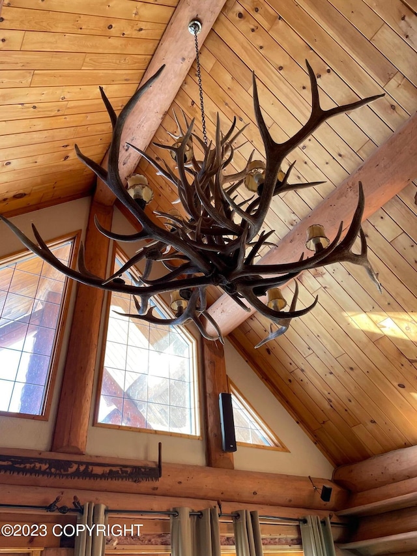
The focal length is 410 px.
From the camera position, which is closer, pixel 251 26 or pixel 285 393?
pixel 251 26

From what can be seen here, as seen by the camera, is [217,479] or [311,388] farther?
[311,388]

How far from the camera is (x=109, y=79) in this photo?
10.1 ft

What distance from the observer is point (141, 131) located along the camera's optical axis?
359 centimetres

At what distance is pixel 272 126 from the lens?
3248mm

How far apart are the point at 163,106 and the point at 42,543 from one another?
11.1 feet

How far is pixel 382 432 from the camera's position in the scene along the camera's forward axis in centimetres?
397

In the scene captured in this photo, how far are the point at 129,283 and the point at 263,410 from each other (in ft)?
6.62

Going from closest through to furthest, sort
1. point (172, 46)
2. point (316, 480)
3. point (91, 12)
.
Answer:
1. point (91, 12)
2. point (172, 46)
3. point (316, 480)

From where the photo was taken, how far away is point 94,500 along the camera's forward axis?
290cm

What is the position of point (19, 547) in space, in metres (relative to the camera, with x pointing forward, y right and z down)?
(2.61, -1.21, 1.73)

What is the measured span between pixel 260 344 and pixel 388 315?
1.76m

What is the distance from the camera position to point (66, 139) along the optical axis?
342 cm

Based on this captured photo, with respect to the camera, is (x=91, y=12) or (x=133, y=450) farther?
(x=133, y=450)

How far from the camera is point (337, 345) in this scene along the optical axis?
3.89 meters

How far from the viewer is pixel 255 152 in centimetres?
343

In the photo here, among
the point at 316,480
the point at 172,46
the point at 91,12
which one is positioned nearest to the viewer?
the point at 91,12

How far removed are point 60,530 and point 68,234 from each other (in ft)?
8.34

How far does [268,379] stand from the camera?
15.0ft

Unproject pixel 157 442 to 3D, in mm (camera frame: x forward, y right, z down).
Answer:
(3502, -439, 1414)

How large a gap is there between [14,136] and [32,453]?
2260 millimetres

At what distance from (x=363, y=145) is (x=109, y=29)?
189 centimetres

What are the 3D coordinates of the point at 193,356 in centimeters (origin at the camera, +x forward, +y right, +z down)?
(432, -16, 83)
